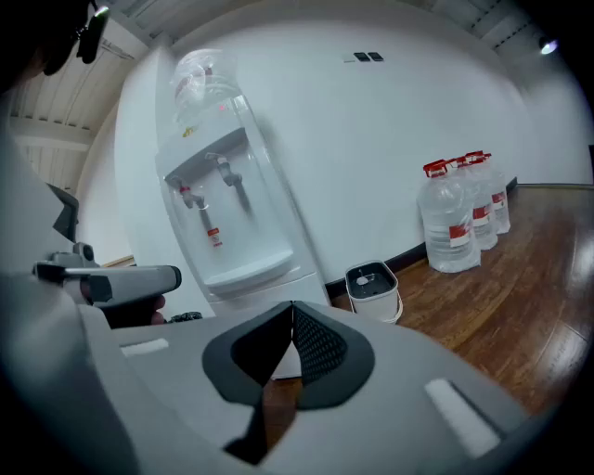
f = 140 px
### Is the spot at pixel 373,115 out past 30 centimeters from the camera?
Yep

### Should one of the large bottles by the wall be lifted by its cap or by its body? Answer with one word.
Body

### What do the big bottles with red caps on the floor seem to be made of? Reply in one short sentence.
They seem to be made of clear plastic.

### Which is the more faraway one, the dispenser at 233,213 or the spot at pixel 363,116?
The spot at pixel 363,116

### I want to know how far the spot at pixel 177,204 is from the camera. Roughly is fine.
About 28 centimeters

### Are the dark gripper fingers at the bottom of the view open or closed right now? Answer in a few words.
Closed at the tips

